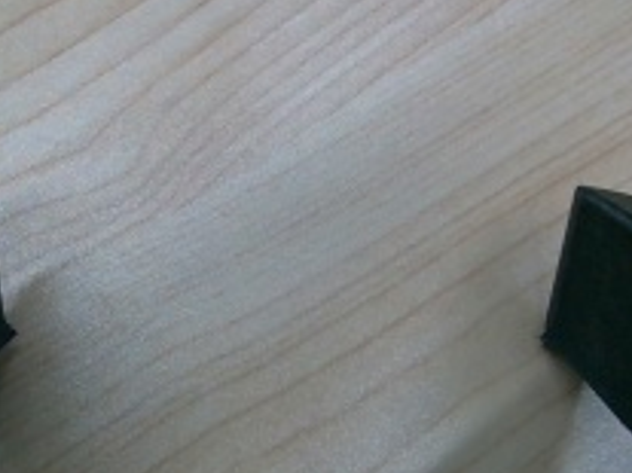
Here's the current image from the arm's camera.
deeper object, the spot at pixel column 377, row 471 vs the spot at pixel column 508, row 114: spot at pixel column 508, row 114
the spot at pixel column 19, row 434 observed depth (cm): 9
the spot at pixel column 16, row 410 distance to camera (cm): 9
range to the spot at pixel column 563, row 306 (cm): 10
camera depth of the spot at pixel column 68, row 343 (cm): 9
